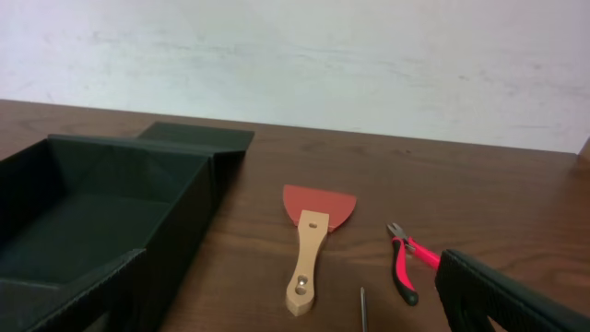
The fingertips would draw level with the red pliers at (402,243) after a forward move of 0.199 meters.
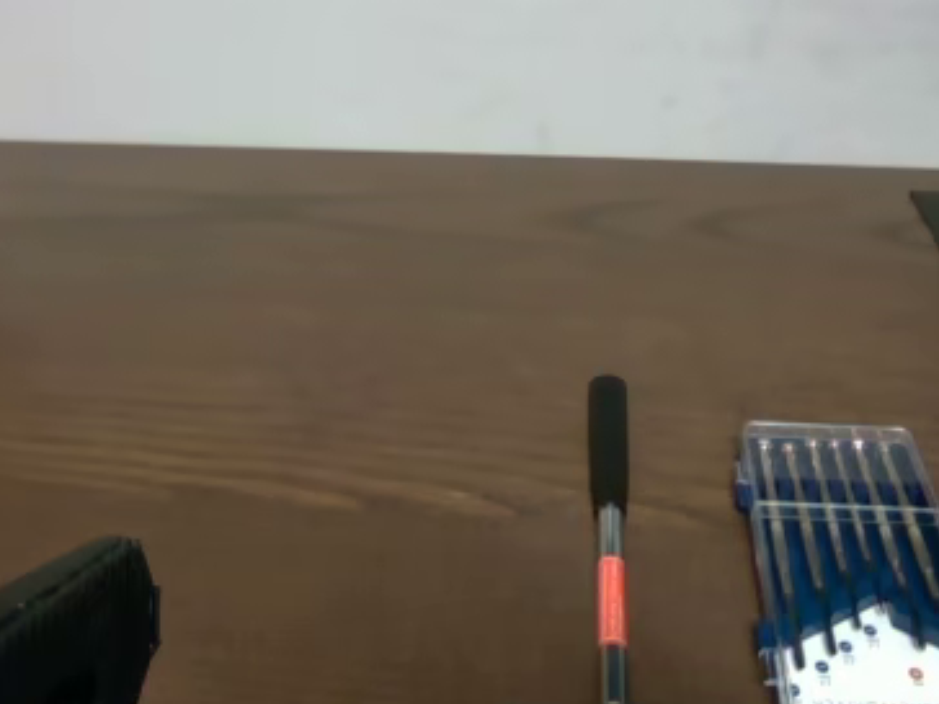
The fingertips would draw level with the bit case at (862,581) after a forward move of 0.144 meters.
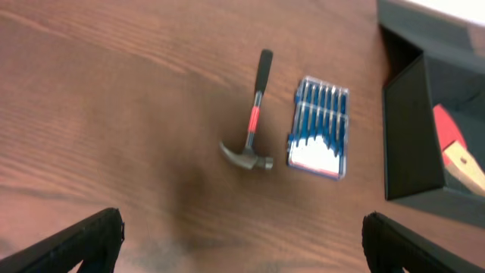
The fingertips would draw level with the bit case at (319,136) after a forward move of 0.211 meters.
